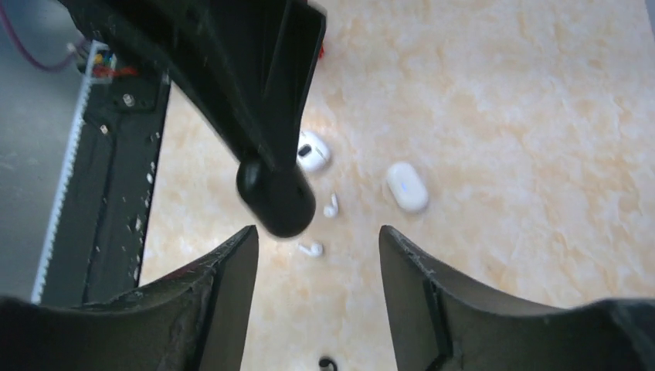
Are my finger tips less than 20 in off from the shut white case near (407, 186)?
Yep.

